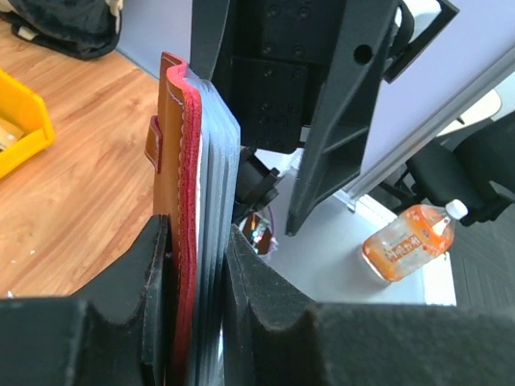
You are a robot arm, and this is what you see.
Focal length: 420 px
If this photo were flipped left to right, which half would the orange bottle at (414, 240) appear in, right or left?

Left.

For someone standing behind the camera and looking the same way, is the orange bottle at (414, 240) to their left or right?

Right.

